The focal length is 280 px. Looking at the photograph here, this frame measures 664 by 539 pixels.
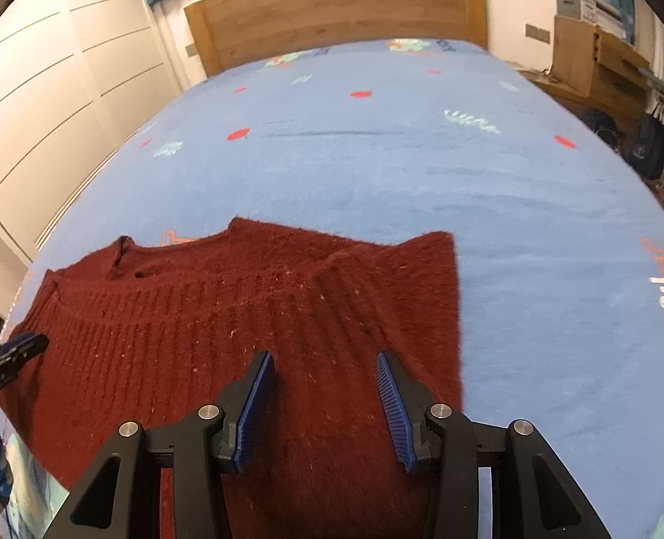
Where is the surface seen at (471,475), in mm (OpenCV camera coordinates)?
(33, 48, 47)

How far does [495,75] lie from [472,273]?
75.9cm

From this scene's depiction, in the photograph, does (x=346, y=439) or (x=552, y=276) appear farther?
(x=552, y=276)

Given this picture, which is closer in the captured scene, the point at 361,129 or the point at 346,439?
the point at 346,439

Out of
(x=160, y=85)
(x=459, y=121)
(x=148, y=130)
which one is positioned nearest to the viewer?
(x=459, y=121)

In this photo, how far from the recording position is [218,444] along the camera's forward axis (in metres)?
0.063

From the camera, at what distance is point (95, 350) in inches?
5.85

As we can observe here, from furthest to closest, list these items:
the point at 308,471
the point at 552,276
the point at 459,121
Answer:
the point at 459,121 > the point at 552,276 > the point at 308,471

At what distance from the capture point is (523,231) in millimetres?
199

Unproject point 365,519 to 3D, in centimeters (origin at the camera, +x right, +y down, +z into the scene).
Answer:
(1.4, 10.0, 8.0)

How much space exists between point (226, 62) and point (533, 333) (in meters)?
1.777

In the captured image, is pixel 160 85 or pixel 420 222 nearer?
pixel 420 222

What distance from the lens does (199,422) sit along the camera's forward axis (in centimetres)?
6.6

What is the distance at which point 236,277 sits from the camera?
0.176 metres

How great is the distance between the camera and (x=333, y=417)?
108 mm

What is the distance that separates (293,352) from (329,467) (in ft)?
0.192

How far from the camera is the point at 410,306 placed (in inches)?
5.52

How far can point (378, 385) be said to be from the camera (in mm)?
113

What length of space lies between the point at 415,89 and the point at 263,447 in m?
0.592

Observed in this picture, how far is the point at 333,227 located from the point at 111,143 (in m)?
1.414

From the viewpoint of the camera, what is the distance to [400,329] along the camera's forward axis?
0.131 meters

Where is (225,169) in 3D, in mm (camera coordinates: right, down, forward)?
(-138, -132, 335)

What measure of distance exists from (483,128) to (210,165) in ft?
1.289
